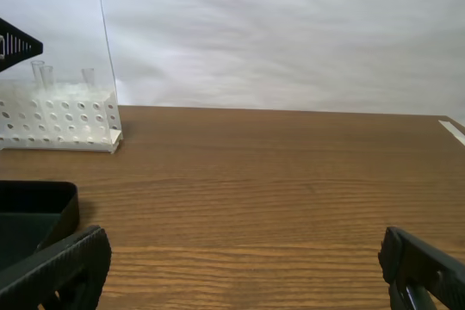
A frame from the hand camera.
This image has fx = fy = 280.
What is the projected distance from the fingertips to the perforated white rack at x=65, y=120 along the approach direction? About 32.4cm
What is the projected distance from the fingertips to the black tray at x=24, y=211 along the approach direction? About 18.2cm
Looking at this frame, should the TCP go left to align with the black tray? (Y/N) Y
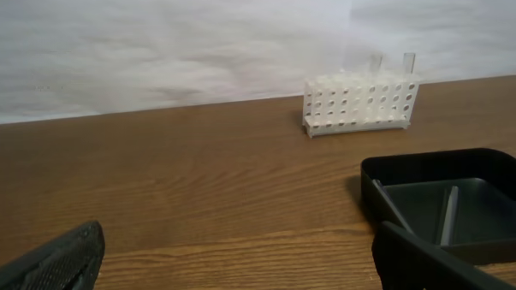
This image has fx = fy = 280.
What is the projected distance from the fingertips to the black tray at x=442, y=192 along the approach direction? About 22.4cm
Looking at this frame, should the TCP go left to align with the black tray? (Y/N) N
